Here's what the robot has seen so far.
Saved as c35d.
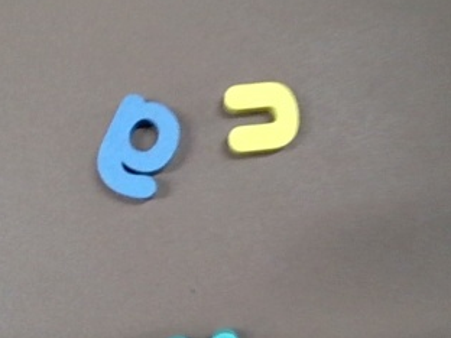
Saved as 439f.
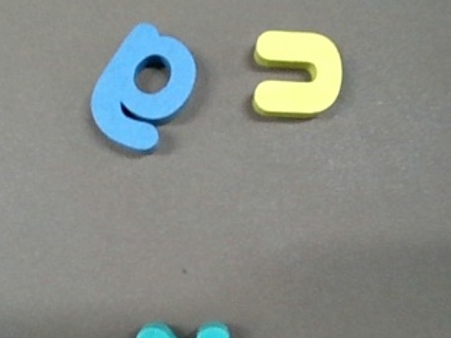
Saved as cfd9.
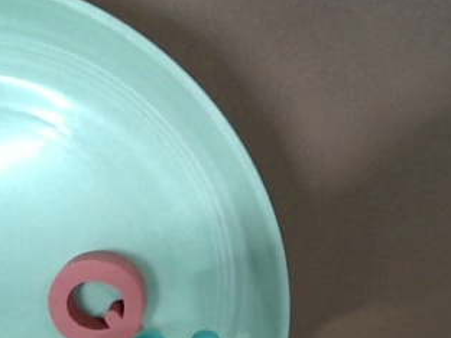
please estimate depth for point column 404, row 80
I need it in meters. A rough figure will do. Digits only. 0.18
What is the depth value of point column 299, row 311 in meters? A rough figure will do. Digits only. 0.19
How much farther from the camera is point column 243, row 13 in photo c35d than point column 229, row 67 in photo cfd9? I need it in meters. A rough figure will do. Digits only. 0.03
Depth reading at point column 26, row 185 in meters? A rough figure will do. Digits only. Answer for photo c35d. 0.19
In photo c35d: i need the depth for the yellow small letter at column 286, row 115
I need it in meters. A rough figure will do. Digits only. 0.19
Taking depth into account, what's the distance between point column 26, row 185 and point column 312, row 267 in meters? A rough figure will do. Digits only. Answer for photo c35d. 0.10
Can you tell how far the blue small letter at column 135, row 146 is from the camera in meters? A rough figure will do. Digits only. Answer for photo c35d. 0.19
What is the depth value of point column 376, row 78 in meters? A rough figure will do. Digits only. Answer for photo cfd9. 0.18
